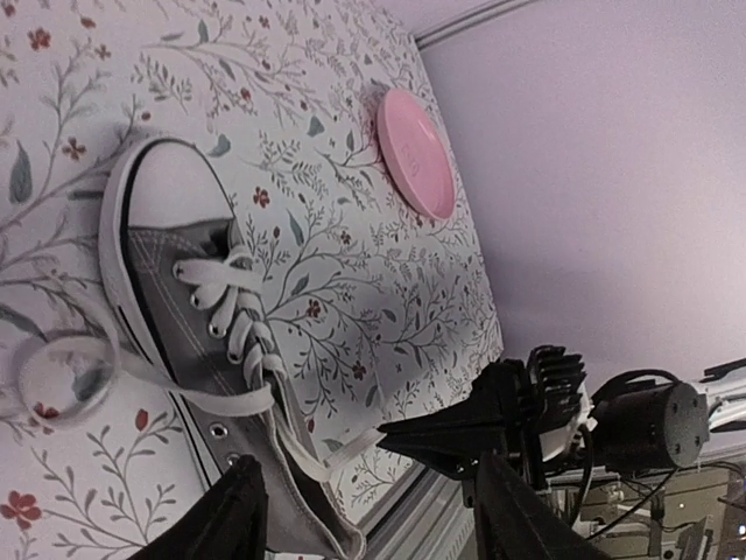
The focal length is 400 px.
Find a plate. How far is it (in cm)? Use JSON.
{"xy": [414, 152], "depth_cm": 55.4}
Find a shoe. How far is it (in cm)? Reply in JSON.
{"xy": [175, 286], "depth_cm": 16.9}
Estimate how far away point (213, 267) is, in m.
0.173
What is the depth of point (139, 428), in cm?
17.3
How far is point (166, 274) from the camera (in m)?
0.168
